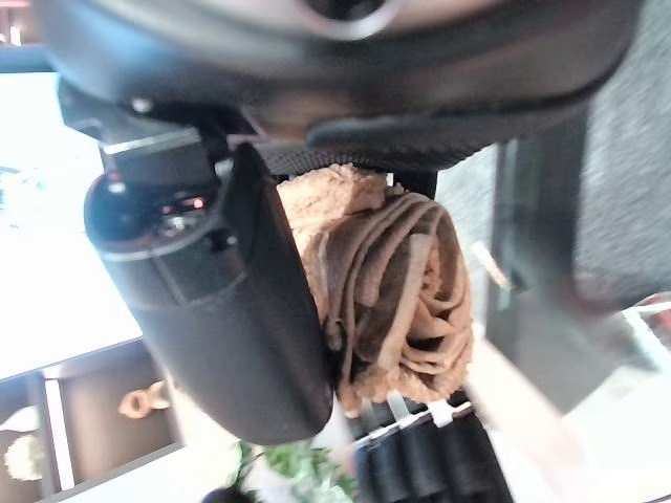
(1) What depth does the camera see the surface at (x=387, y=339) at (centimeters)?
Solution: 8.0 cm
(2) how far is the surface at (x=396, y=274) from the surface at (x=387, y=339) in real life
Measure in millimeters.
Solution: 17 mm
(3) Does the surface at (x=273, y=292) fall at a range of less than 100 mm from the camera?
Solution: Yep
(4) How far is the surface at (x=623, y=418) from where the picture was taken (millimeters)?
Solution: 248 mm
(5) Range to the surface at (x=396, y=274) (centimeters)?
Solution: 8.0 cm
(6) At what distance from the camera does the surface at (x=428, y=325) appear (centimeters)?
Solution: 8.6 cm
